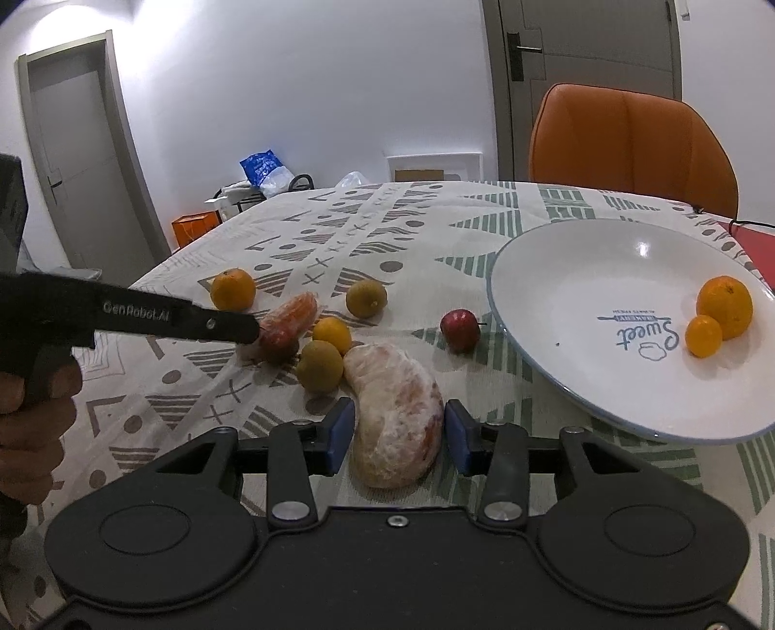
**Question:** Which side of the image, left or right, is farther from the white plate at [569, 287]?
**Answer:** left

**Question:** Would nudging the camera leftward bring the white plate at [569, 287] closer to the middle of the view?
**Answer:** no

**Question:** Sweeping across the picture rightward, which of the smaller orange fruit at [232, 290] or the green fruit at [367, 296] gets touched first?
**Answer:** the smaller orange fruit

